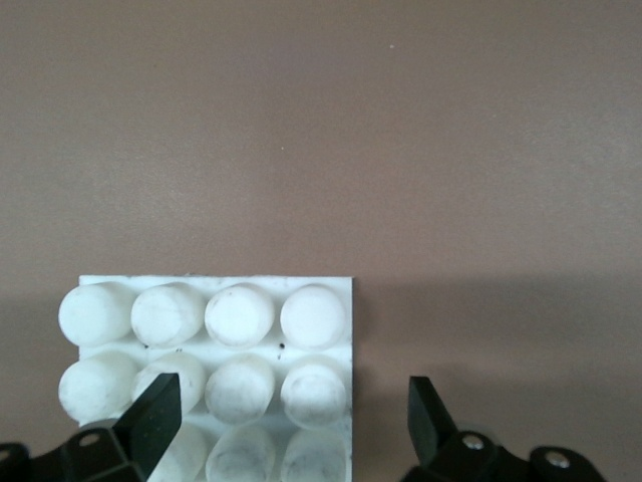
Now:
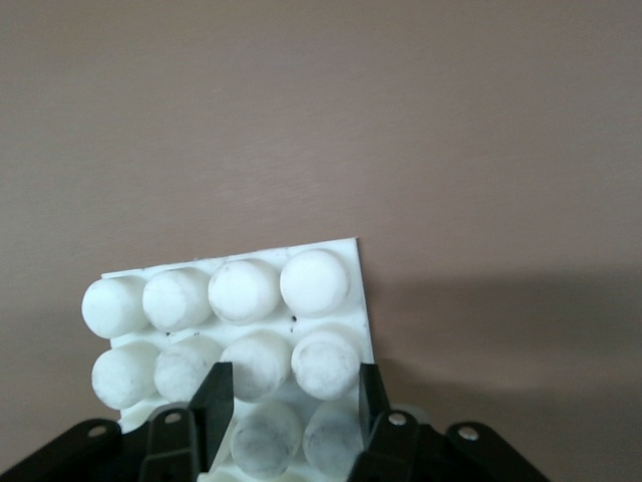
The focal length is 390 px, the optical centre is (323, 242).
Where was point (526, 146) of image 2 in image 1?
out of view
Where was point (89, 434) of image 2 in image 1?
on the gripper
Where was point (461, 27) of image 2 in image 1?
out of view
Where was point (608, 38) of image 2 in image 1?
out of view
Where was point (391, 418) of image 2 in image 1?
on the gripper
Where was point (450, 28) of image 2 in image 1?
out of view
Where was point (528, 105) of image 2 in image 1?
out of view
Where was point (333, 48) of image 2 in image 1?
out of view
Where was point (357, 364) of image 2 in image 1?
moved
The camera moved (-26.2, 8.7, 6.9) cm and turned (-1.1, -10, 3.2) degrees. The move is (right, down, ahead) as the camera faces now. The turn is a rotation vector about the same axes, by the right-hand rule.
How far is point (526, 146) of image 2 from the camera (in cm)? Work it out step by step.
In image 1: out of view, so can't triangulate
Estimated depth ≈ 15.7 cm
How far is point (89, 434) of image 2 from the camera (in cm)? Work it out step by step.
In image 1: it moves with the camera, so can't triangulate
Estimated depth ≈ 10.4 cm
